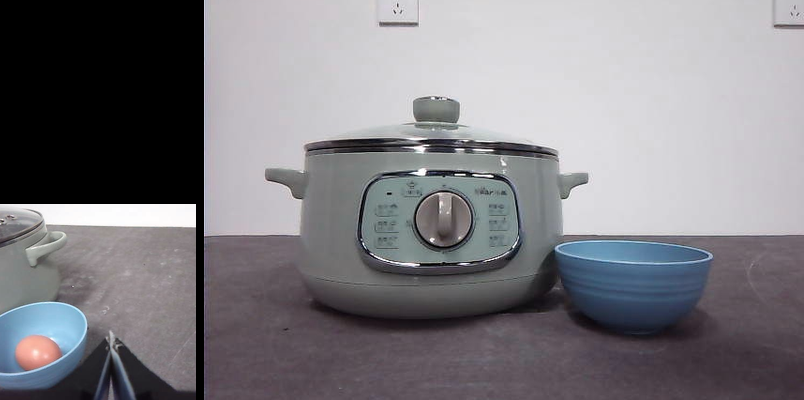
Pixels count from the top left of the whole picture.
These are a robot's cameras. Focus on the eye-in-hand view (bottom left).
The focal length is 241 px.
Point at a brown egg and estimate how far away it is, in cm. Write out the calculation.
Pixel: (37, 352)
Opposite edges: (16, 360), (55, 342)
Size in pixels = √((55 - 16)² + (360 - 342)²) = 43 px
Real size ≈ 4.6 cm
Distance = focal length · real size / size in pixels = 241 · 4.6 / 43 = 25.8 cm
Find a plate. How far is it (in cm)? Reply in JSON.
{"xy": [51, 322], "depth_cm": 31.8}
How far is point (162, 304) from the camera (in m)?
0.395
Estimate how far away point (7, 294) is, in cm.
30.1
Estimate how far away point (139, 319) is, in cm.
36.5
